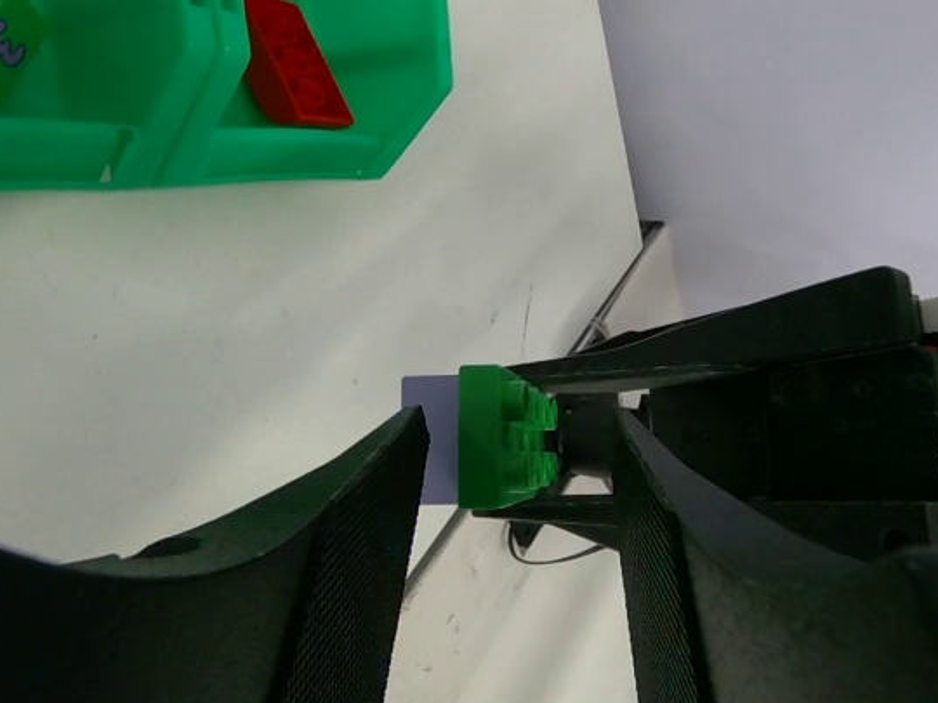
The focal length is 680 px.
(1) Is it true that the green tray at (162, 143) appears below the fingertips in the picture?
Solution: No
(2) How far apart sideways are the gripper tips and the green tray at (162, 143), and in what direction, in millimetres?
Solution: Left: 123 millimetres
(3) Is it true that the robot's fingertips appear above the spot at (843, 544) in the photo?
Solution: Yes
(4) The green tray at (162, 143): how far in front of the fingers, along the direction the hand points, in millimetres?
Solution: 112 millimetres
